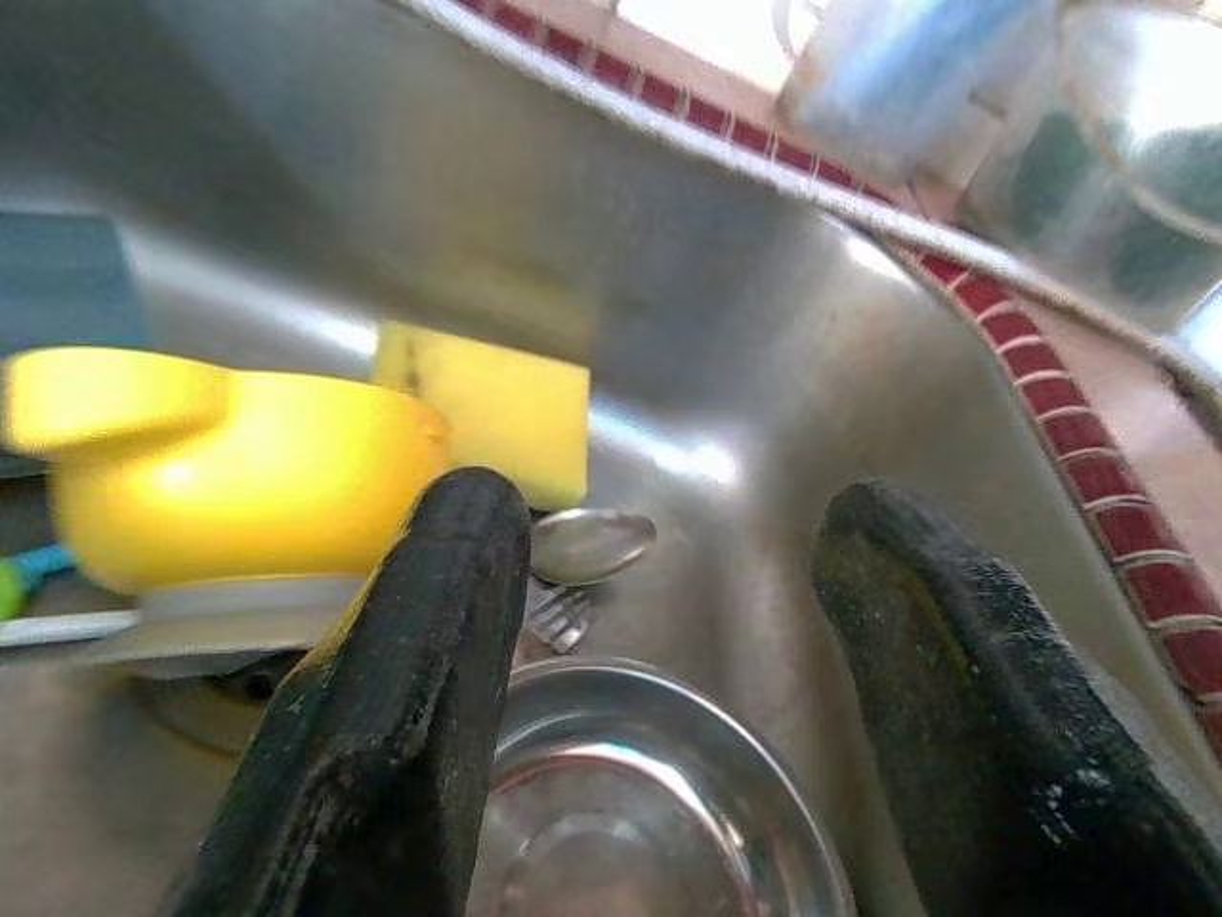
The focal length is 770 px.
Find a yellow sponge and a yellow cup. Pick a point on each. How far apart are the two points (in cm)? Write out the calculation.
Yellow sponge: at (516, 405), depth ≈ 31.9 cm
Yellow cup: at (201, 472), depth ≈ 17.7 cm
Difference in the image plane ≈ 6.0 cm
Depth difference = 31.9 - 17.7 = 14.2 cm
Straight-line distance = sqrt(difference in the image plane^2 + depth difference^2) = sqrt(6.0^2 + 14.2^2) = 15.4 cm
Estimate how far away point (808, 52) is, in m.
0.303
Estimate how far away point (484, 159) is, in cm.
28.7
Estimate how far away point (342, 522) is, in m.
0.200
